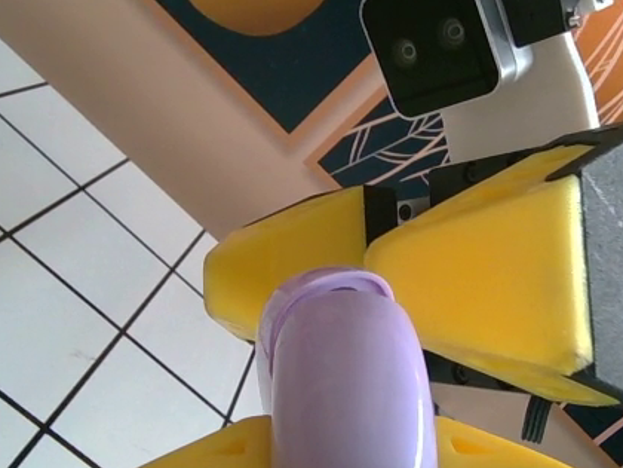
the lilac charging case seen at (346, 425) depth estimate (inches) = 2.6
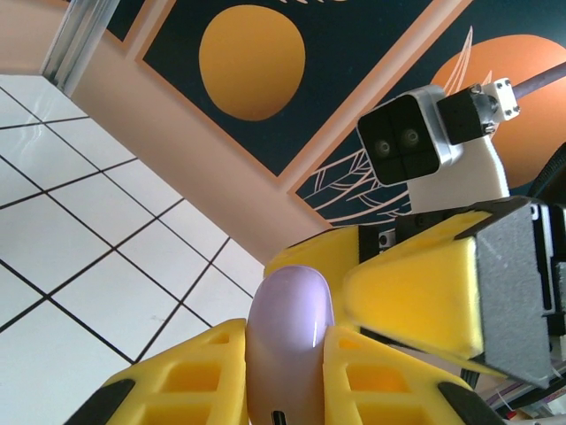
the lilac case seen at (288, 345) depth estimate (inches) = 3.2
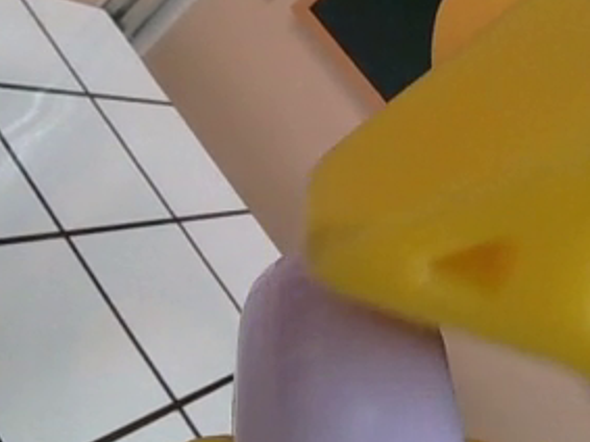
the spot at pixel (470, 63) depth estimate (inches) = 2.5
